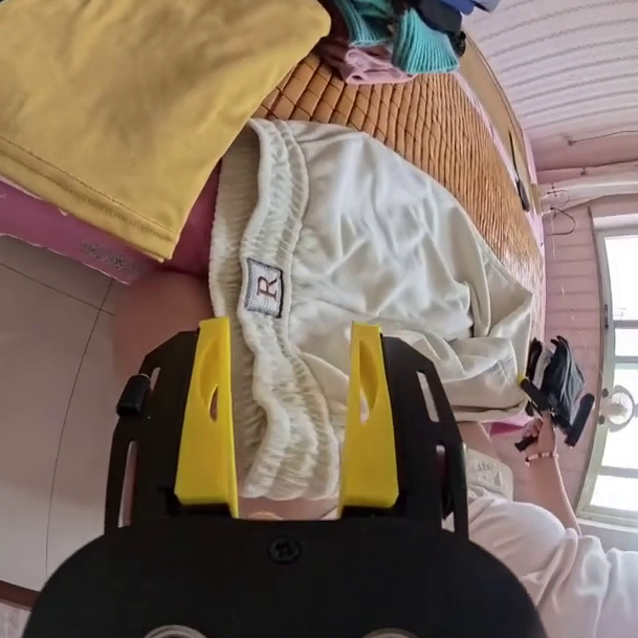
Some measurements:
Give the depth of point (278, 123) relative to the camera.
229 millimeters
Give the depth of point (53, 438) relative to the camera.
425 millimeters
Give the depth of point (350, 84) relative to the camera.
315 millimeters
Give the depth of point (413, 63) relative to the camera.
265 millimeters
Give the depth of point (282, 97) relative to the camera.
251 millimeters
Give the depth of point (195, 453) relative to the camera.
66 millimeters
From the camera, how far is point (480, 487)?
351 millimeters
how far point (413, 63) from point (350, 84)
88 millimeters
